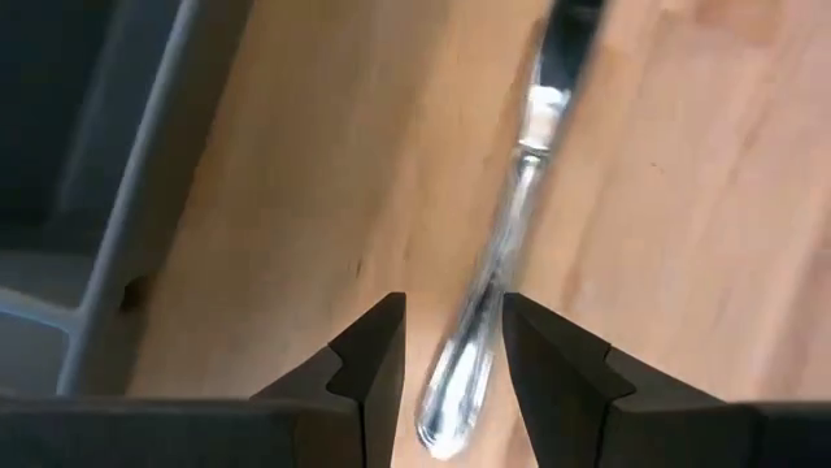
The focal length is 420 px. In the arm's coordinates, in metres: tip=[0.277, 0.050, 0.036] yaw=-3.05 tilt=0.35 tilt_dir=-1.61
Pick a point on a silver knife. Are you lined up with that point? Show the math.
Silver knife: at (501, 248)
Where the gripper would land: (442, 291)
Error right in the picture ≈ 0.021 m
Error up in the picture ≈ 0.015 m
Picture right, in the arm's axes = (cos(yaw), sin(yaw)) = (cos(-3.05), sin(-3.05)) = (-0.996, -0.091)
Picture up, in the arm's axes = (-sin(yaw), cos(yaw)) = (0.091, -0.996)
Move = error right · picture right + error up · picture up = 0.021 · (-0.996, -0.091) + 0.015 · (0.091, -0.996) = (-0.020, -0.017) m
Goal = tip + move = (0.277, 0.050) + (-0.020, -0.017) = (0.257, 0.033) m
Length of the move = √((-0.020)² + (-0.017)²) = 0.026 m
Lined up (within 0.02 m)? 0.026 ≥ 0.02, so no
